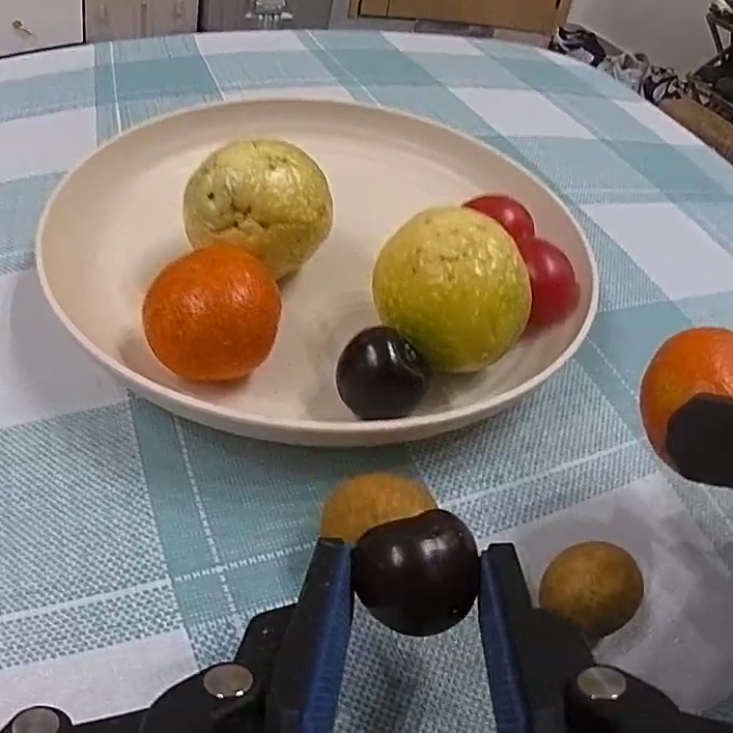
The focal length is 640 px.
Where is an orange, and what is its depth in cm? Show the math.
Position in the image: (216, 304)
Edges: (211, 246), (211, 382)
Span in the image = 382 - 246 = 136 px
Physical span ≈ 3.8 cm
Depth = focal length · physical span / span in the image = 640 · 3.8 / 136 = 17.9 cm
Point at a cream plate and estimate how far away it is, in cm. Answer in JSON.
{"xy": [112, 224], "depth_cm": 21.8}
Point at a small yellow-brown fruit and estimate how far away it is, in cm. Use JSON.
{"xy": [590, 585], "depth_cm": 14.3}
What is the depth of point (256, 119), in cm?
26.9
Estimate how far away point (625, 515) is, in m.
0.185
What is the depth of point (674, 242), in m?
0.309
